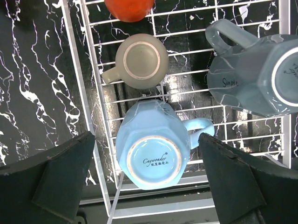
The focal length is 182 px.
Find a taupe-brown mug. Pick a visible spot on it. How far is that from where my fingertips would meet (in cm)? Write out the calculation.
Where the fingertips would meet: pixel (147, 137), depth ≈ 14.9 cm
Taupe-brown mug: pixel (140, 61), depth ≈ 19.4 cm
Ahead = object depth − fingertip depth = 19.4 − 14.9 = 4.5 cm
Right of the fingertips ≈ -0.8 cm
Down from the fingertips ≈ -7.5 cm
Straight-line distance = √(ahead² + right² + down²) = √(4.5² + (-0.8)² + (-7.5)²) = 8.8 cm
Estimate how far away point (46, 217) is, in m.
0.08
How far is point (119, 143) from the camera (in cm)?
16.8
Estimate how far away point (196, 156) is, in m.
0.32
